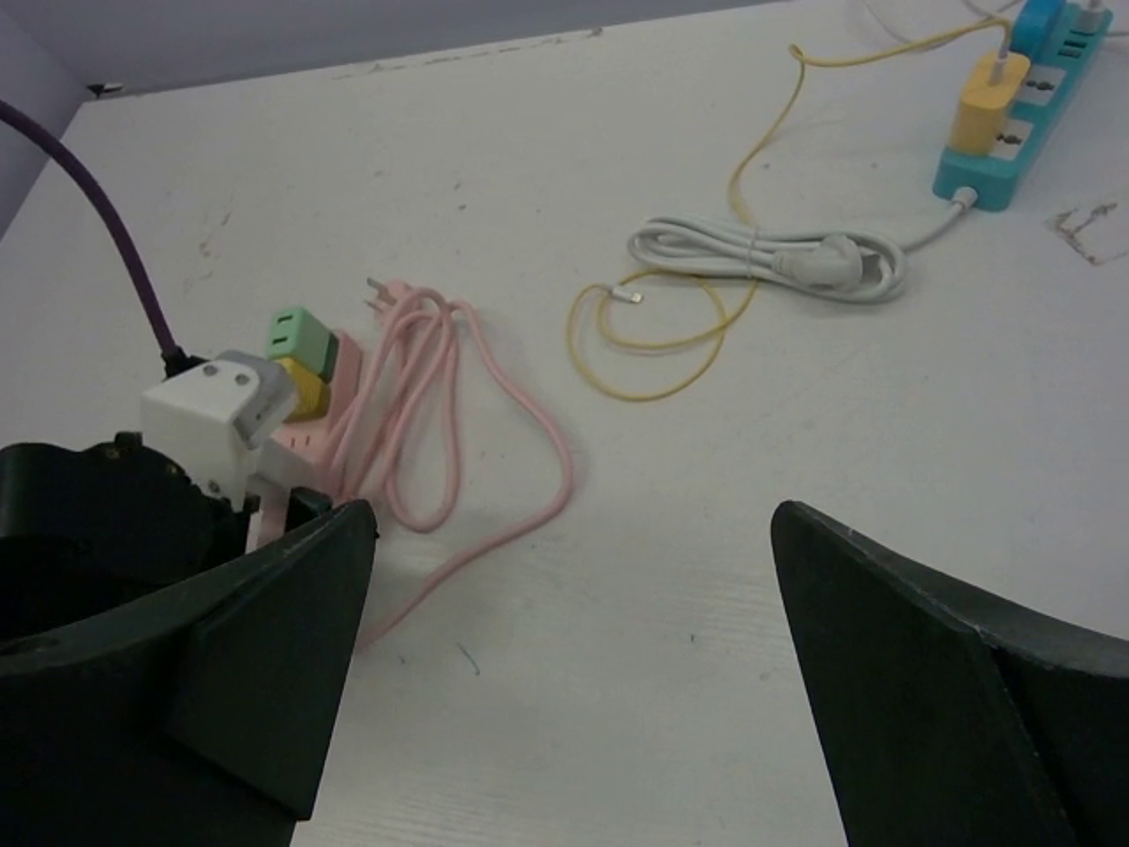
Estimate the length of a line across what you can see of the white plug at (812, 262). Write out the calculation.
True span ~ 5.6 cm
Endpoints: (773, 262), (863, 262)
Apparent span = 863 - 773 = 90 px
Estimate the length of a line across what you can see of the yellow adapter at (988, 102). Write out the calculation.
True span ~ 2.9 cm
Endpoints: (962, 91), (1009, 111)
Apparent span = sqrt((1009 - 962)**2 + (111 - 91)**2) = 51 px
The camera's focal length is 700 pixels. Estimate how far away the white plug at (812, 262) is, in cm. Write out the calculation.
Distance from the camera = focal length * true span / apparent span = 700 * 5.6 / 90 = 43.6 cm
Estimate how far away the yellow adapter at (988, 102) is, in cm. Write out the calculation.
Distance from the camera = focal length * true span / apparent span = 700 * 2.9 / 51 = 39.8 cm
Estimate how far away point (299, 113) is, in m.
0.702
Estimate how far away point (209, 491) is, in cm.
33.0
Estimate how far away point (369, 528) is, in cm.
15.1
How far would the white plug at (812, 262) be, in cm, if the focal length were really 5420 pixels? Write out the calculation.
Distance from the camera = focal length * true span / apparent span = 5420 * 5.6 / 90 = 337.2 cm
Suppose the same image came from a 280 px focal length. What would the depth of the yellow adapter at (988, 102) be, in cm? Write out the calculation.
Distance from the camera = focal length * true span / apparent span = 280 * 2.9 / 51 = 15.9 cm
